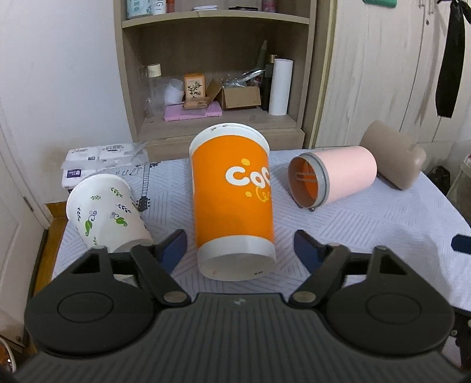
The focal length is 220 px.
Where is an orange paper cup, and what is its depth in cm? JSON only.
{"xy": [233, 200], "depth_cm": 16.6}
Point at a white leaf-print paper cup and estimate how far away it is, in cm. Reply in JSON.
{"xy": [107, 214], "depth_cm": 15.4}
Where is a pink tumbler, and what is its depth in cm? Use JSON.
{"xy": [336, 176], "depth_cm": 21.6}
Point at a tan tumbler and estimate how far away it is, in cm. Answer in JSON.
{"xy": [391, 157], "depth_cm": 26.5}
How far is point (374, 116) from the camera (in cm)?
58.5
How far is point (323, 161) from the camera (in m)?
0.217
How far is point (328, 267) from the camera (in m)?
0.078
